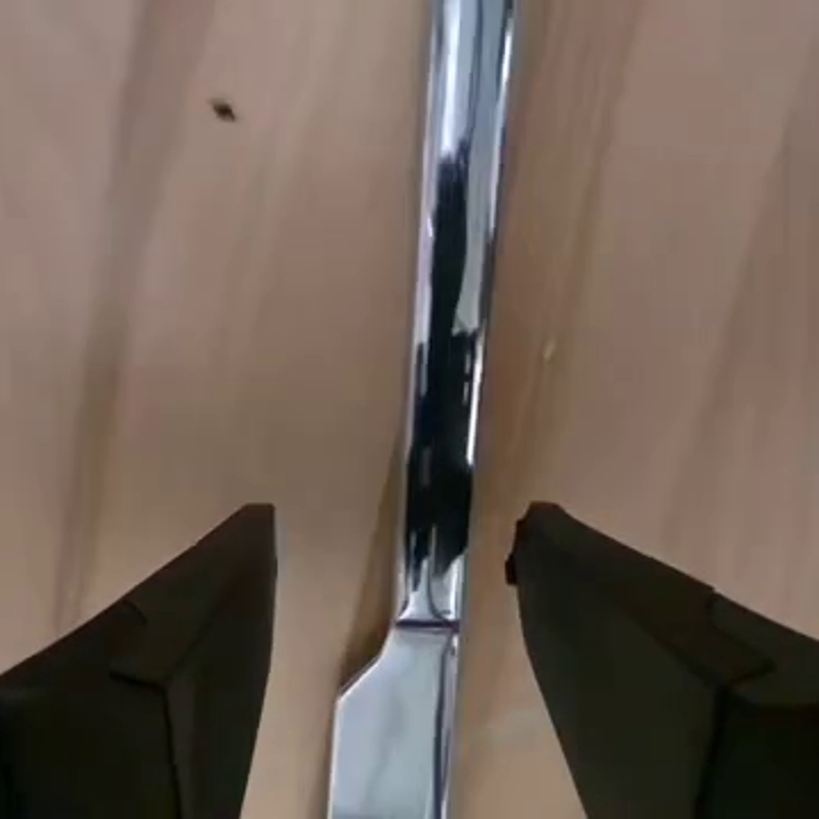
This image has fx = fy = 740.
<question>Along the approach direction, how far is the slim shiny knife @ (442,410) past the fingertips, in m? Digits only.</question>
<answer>0.009</answer>
